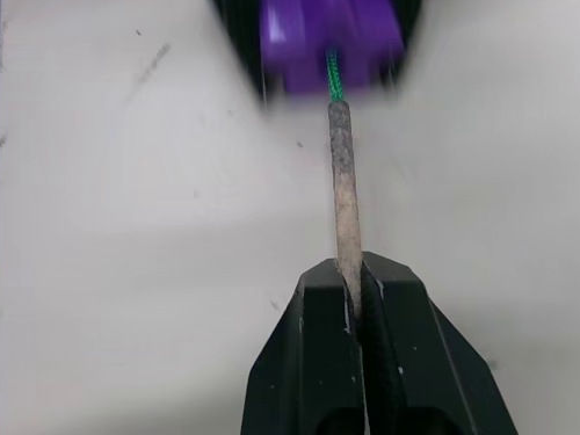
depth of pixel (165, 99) It's roughly 124 mm from the lens.
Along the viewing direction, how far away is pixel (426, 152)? 114 mm, roughly.
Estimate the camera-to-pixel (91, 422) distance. Its depth is about 91 mm.
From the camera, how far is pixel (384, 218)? Looks like 106 mm.
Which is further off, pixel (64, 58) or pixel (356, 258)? Pixel (64, 58) is the farther one.
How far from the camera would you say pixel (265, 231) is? 107 mm or so.
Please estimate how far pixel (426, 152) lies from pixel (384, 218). About 22 mm.
